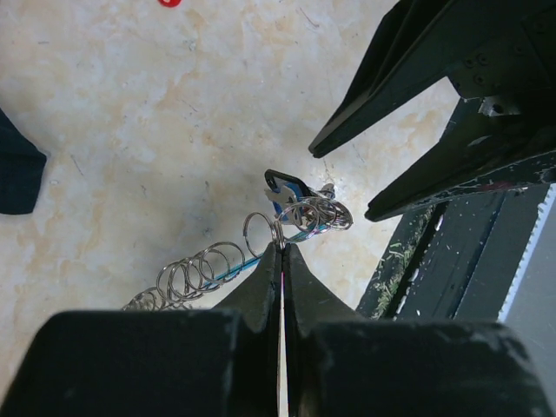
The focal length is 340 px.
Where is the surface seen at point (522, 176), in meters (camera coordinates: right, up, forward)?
(0.096, 0.013, 0.134)

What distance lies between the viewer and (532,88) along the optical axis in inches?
5.20

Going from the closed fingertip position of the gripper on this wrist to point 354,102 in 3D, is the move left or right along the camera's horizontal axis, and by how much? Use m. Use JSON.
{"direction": "right", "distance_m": 0.030}

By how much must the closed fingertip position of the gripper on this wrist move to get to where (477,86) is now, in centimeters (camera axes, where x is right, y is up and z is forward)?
(8.9, 7.6, 0.7)

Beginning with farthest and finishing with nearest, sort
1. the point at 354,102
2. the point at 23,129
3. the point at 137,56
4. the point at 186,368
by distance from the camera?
the point at 137,56, the point at 23,129, the point at 354,102, the point at 186,368

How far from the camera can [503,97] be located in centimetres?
14.7

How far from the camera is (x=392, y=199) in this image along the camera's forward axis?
0.521ft

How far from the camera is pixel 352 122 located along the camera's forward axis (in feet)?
0.460

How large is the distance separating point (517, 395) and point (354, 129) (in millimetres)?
125

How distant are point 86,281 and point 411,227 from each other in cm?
32.2

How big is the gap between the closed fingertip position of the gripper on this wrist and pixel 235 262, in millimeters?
167

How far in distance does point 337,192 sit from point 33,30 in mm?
295

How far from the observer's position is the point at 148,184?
29.2cm

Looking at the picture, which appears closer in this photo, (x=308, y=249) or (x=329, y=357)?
(x=329, y=357)

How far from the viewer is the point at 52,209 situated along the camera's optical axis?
27.2 cm

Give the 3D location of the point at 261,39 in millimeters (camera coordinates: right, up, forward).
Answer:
(-21, 163, 325)

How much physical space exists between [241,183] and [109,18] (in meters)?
0.182

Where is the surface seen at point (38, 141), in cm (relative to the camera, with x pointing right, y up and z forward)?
(-19.7, 5.5, 27.2)

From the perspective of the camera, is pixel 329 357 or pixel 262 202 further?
pixel 262 202

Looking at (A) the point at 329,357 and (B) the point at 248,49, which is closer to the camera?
(A) the point at 329,357

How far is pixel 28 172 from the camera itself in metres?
0.244

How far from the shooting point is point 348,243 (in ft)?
1.110

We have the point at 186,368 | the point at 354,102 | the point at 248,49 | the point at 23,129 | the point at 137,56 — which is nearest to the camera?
the point at 186,368

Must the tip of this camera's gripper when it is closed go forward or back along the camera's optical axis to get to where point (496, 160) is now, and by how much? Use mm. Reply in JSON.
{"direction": "back", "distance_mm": 18}

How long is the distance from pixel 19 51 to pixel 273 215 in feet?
0.815

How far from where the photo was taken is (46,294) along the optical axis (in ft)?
0.878

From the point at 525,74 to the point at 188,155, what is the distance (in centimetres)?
24.7
